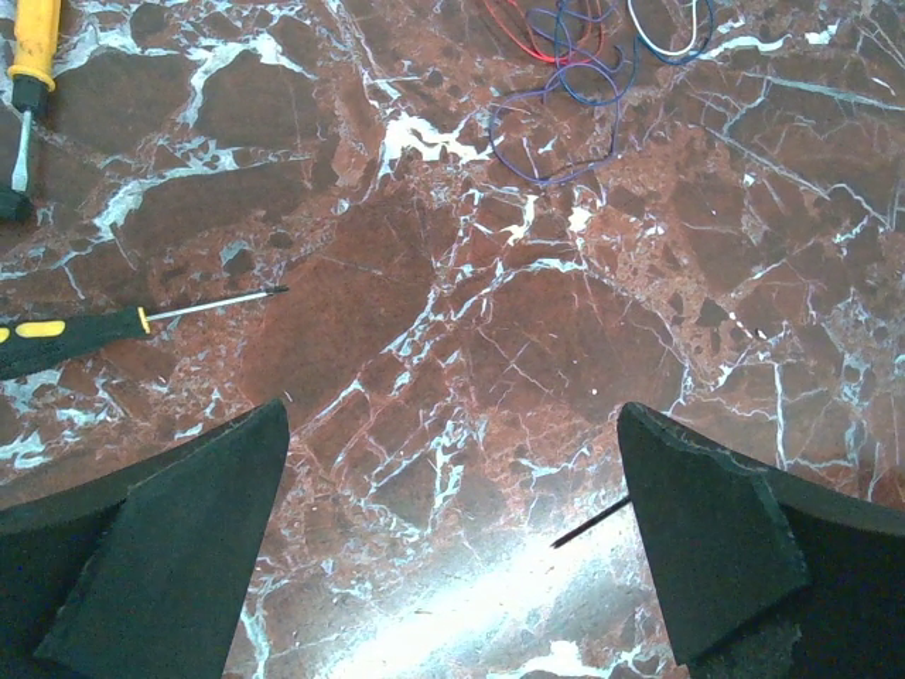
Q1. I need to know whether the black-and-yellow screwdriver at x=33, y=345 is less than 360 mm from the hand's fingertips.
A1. yes

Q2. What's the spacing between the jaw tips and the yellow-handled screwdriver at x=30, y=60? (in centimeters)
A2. 29.4

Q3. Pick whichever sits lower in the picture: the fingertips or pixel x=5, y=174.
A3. the fingertips

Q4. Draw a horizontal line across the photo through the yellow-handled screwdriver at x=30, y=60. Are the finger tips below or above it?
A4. below

